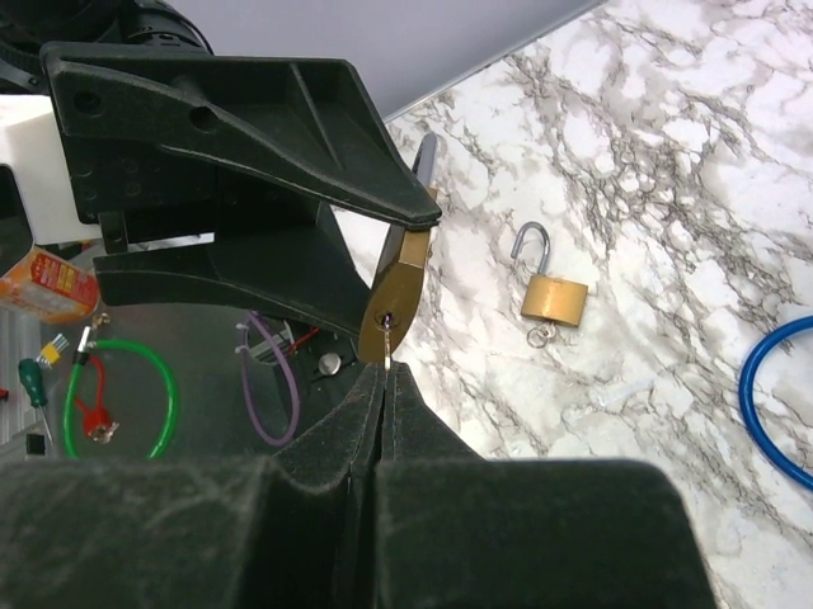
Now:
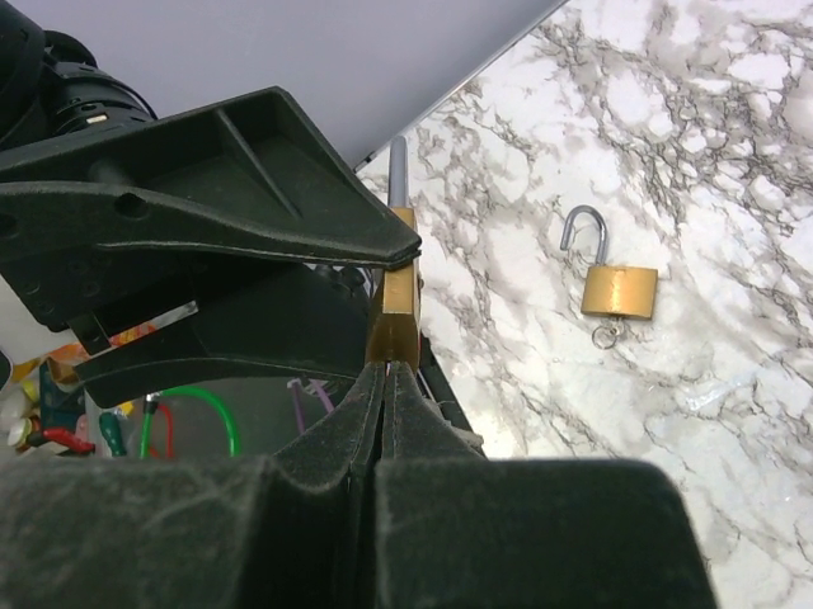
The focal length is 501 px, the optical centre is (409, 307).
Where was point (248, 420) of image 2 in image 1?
[190, 380]
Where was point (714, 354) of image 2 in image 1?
[624, 361]
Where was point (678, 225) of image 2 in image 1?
[609, 251]
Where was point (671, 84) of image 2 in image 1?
[617, 130]
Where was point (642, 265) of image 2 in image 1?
[575, 280]
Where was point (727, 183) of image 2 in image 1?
[651, 222]
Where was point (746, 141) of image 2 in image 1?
[669, 190]
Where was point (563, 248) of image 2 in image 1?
[513, 256]
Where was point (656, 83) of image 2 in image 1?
[605, 126]
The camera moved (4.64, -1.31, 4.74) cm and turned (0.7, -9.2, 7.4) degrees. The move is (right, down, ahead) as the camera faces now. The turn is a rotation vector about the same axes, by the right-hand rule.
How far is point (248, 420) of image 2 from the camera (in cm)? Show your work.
In image 1: (190, 380)
Lens distortion: small
Corrected for the turn = (190, 380) rotated by (-0.7, 9.2, -7.4) degrees = (290, 403)
Disparity in x = 290 - 248 = 42 px
Pixels from centre = 290 - 409 = -119 px
Depth = (focal length · move right - pixels from centre · move ahead) / disparity = (501 · 4.64 - (-119) · 4.74) / 42 = (2324.64 - (-564.06)) / 42 = 2888.7 / 42 = 68.8 cm
